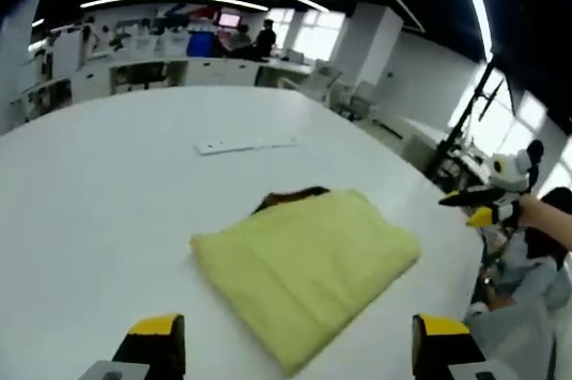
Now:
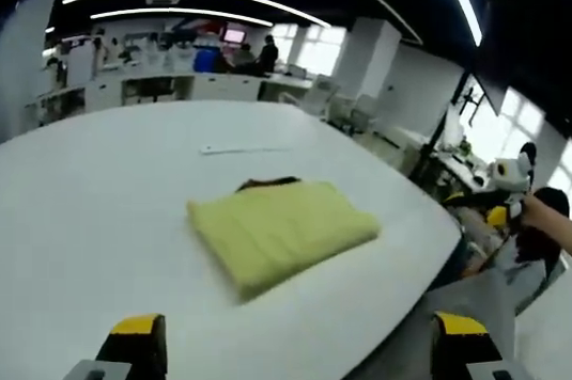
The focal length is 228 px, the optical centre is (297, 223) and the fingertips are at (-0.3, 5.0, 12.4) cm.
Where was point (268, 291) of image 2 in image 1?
[313, 359]
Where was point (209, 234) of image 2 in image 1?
[227, 288]
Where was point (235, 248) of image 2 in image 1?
[268, 309]
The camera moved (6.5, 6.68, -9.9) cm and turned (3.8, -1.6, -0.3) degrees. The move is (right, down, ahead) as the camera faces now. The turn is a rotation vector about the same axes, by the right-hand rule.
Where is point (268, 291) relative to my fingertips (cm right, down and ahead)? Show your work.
Match in image 1: (313, 359)
Lens distortion: too large to triangulate
Depth by eye ≈ 30.6 cm
Right of the camera ≈ -4.0 cm
Down from the camera ≈ 9.6 cm
From the fingertips = (right, down, depth) − fingertips = (-4.0, 9.6, 30.6) − (-0.3, 5.0, 12.4) = (-3.7, 4.6, 18.2) cm
Would closing now pinch that exact spot? no
